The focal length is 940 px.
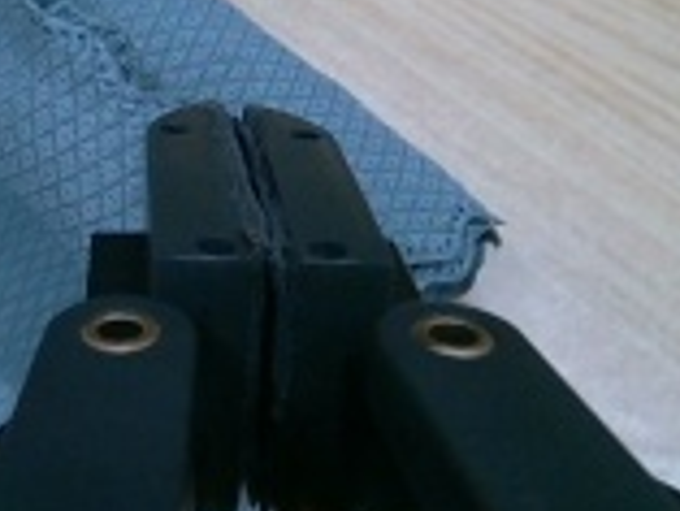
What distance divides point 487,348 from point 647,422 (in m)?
0.085

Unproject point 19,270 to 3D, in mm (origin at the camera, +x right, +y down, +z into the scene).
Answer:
(-47, 3, 134)

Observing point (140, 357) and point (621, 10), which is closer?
point (140, 357)

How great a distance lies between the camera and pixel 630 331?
155mm

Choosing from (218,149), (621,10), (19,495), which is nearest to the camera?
(19,495)

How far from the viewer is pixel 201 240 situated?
0.252 ft

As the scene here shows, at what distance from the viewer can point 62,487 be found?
5.4 cm

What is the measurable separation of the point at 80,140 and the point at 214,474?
0.040 metres

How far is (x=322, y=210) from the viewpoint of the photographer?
0.274 ft

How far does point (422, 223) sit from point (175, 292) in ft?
0.197

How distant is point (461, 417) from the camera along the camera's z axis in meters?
0.065

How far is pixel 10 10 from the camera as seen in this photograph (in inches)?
4.21

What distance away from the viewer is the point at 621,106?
17.4 cm

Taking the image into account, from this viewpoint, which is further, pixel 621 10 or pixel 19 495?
pixel 621 10

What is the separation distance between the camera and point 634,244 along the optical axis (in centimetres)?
16.2

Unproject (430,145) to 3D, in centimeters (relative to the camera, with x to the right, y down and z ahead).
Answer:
(1.5, -1.9, 16.7)

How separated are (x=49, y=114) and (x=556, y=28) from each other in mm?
111

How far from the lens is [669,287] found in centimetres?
15.9

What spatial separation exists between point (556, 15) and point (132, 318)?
0.136m

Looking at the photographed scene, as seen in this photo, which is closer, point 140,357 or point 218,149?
point 140,357

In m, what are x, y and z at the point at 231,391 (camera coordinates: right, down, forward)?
(-0.009, 0.011, 0.078)

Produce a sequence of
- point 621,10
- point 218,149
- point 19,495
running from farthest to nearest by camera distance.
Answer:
point 621,10
point 218,149
point 19,495
